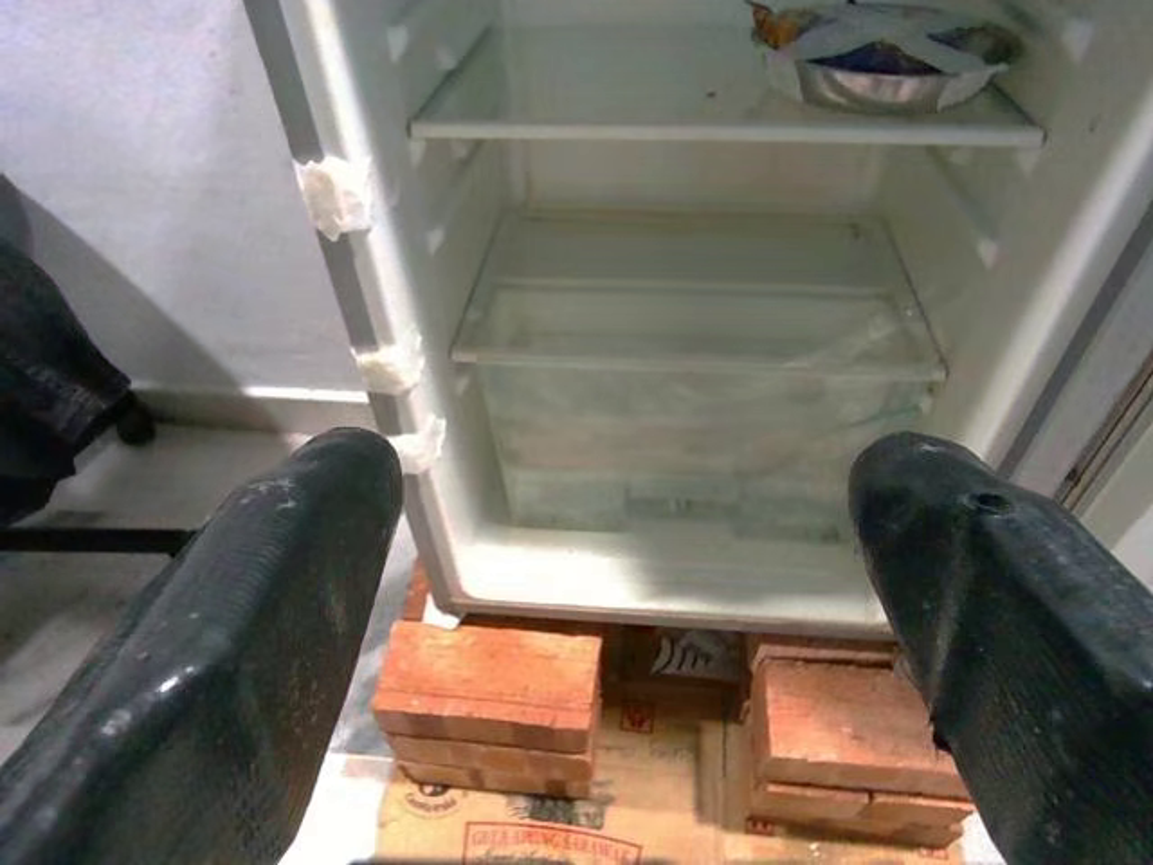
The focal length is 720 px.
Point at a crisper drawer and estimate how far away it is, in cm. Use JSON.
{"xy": [806, 355], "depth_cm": 56.3}
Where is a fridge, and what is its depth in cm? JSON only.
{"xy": [606, 404], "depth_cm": 60.3}
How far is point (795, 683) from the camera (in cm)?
65.2
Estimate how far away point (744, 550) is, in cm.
69.3
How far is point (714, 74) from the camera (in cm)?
50.0
